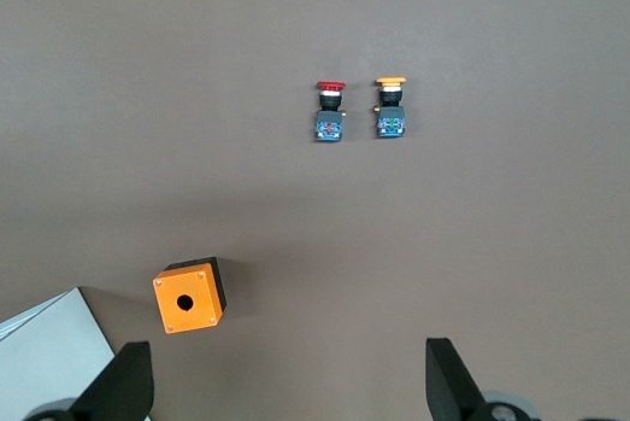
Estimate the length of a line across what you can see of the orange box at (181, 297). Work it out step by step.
Real span ≈ 8.4 cm
Endpoints: (158, 302), (221, 289)
Span in pixels = √((221 − 158)² + (302 − 289)²) = 64 px
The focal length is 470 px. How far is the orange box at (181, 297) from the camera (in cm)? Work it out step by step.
Distance from the camera = focal length × real span / span in pixels = 470 × 8.4 / 64 = 61.7 cm
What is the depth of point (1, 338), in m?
0.508
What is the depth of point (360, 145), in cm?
64.2
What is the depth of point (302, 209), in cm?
65.7
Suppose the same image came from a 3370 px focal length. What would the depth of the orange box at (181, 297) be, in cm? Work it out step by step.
Distance from the camera = focal length × real span / span in pixels = 3370 × 8.4 / 64 = 442.3 cm
